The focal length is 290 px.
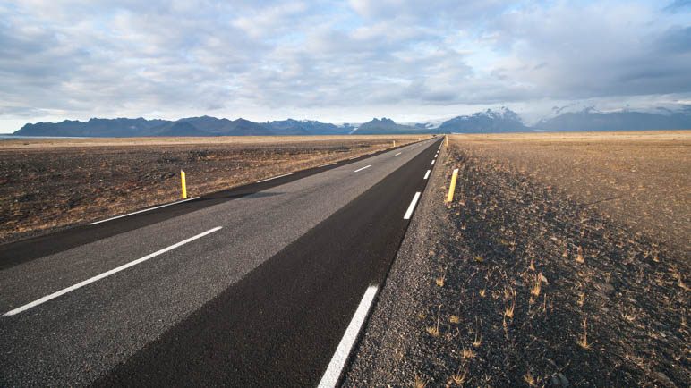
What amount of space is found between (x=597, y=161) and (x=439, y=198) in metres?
22.4

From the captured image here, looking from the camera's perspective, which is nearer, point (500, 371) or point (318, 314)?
point (500, 371)

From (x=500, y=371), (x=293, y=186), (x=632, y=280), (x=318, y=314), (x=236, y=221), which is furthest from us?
(x=293, y=186)

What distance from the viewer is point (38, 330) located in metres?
3.40

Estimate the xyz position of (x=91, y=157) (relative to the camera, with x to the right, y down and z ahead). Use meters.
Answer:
(-28.79, -4.11, 33.38)

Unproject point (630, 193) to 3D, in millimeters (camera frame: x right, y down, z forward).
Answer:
(11828, -19, 12203)

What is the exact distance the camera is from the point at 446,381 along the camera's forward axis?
2709 mm

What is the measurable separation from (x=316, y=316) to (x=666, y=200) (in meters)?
14.5

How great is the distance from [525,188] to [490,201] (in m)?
4.30

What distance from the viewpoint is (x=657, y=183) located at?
14.3m

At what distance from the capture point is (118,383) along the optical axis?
2.67 metres

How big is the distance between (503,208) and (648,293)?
4702 millimetres

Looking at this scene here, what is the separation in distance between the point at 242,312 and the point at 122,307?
1.61 m

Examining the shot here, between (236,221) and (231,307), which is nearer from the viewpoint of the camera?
(231,307)

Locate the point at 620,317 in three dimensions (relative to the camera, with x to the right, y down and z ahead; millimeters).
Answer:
(3659, 1648, 3910)

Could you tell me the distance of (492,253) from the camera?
5.77 metres

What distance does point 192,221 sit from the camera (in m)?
7.69

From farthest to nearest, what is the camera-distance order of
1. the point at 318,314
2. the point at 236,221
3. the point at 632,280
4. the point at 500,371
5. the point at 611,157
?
the point at 611,157, the point at 236,221, the point at 632,280, the point at 318,314, the point at 500,371

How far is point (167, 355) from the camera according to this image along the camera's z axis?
300 centimetres

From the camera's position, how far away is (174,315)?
12.0 ft

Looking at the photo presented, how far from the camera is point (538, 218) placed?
27.8ft

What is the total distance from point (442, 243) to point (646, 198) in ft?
36.1

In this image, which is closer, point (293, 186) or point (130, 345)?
point (130, 345)
